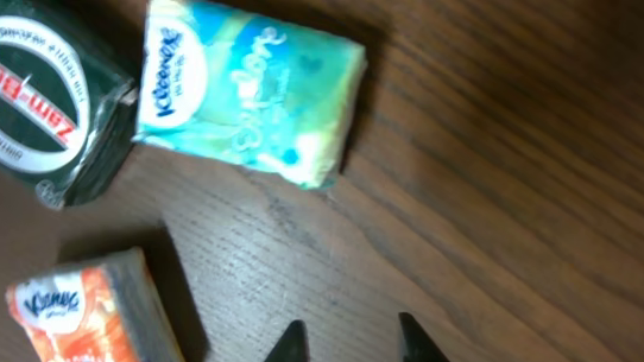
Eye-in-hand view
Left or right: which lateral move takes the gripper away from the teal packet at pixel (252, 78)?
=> right
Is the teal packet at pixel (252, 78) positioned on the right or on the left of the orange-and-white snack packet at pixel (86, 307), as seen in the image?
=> right
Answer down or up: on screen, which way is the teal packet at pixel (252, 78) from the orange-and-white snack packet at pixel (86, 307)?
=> up
